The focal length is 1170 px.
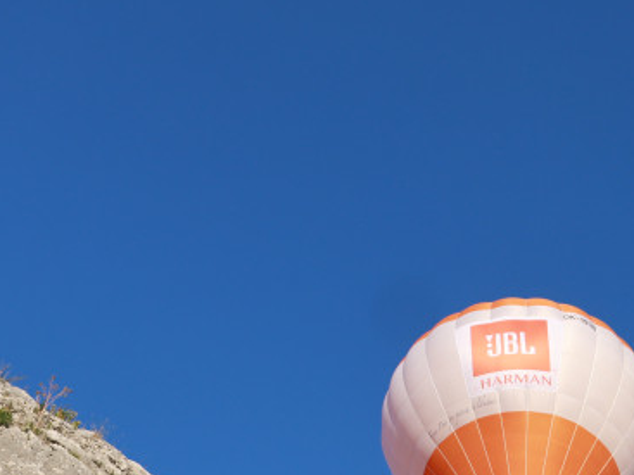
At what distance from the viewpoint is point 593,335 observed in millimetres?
22232

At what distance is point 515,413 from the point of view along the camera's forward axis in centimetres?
2148

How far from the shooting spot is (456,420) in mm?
22204

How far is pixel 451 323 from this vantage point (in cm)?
2334

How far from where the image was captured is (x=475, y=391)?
864 inches

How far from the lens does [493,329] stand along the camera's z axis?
73.6ft

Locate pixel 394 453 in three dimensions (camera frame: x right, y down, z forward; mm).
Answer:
(1606, 4487, 24277)

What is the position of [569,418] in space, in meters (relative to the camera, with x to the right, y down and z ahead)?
(4.58, 3.30, 21.41)

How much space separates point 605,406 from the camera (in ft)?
71.4

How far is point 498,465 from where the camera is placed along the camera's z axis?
21.7 m

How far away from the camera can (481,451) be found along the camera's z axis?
71.7 ft
